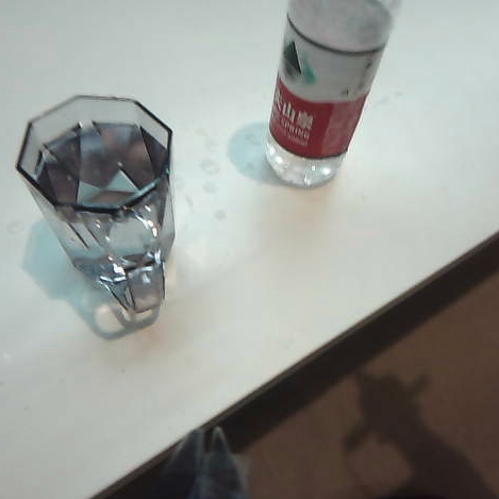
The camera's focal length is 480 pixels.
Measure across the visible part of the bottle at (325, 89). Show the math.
Real size ~ 6.1 cm
Opposite edges: (277, 81), (366, 96)
Size in pixels = sqrt((366 - 277)**2 + (96 - 81)**2) = 90 px
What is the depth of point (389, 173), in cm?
41.1
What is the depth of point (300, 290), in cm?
34.6
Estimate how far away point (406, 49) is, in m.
0.500
